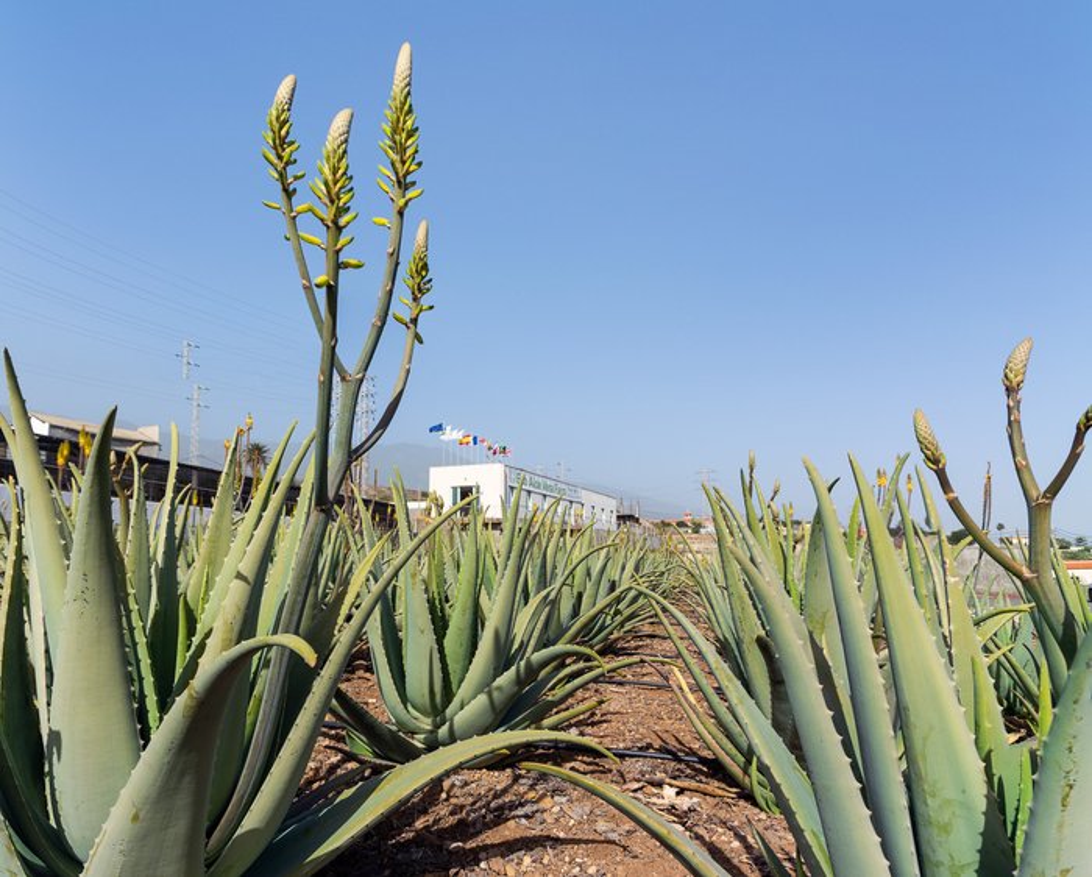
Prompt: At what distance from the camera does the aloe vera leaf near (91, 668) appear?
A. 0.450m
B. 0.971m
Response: B. 0.971m

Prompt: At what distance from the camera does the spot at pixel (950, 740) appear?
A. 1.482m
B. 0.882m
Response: B. 0.882m

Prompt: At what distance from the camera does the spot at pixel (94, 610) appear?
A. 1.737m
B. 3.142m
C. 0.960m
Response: C. 0.960m

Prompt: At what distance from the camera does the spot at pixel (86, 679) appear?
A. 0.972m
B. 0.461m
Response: A. 0.972m

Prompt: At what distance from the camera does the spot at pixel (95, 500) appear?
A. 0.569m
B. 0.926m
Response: B. 0.926m

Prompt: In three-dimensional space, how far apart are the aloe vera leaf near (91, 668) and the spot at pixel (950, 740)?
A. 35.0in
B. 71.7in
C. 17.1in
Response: A. 35.0in

